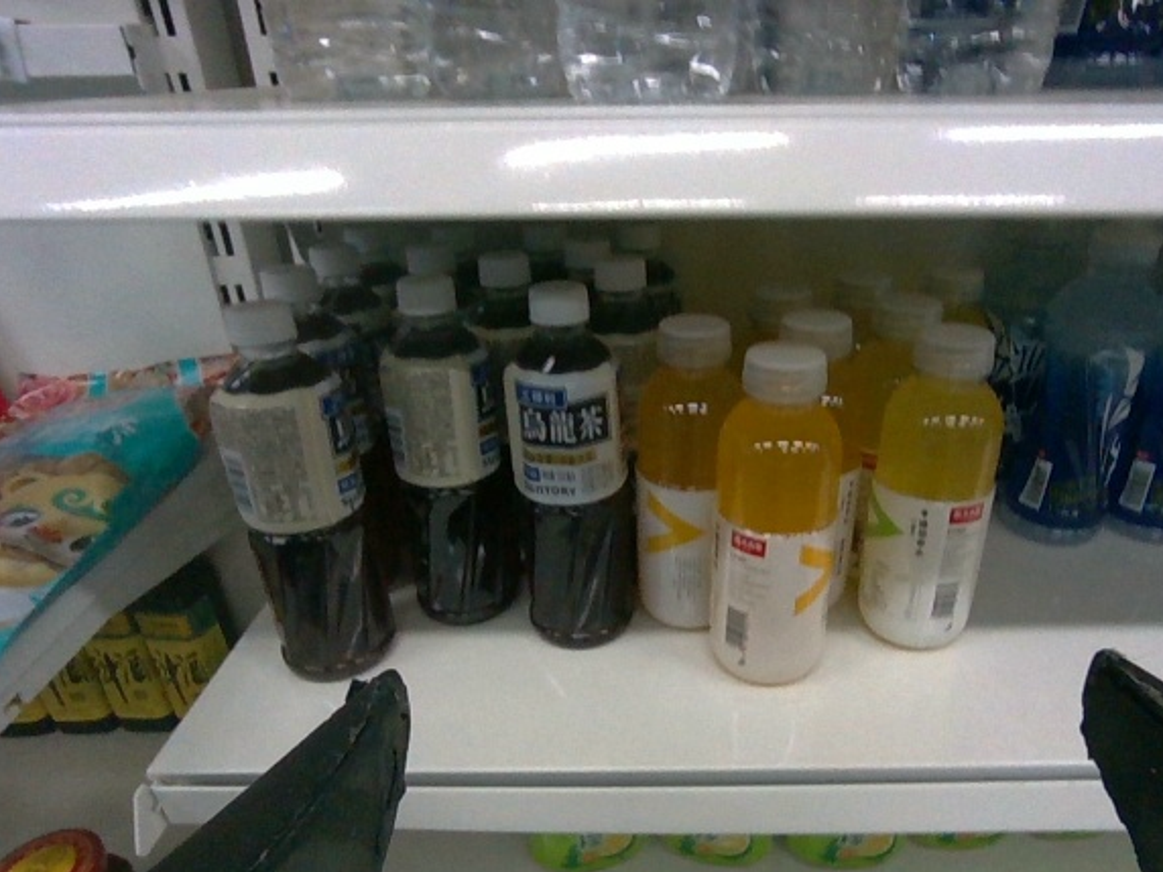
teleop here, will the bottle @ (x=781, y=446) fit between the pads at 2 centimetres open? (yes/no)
no

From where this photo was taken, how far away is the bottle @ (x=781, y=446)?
Depth: 39.4 centimetres.

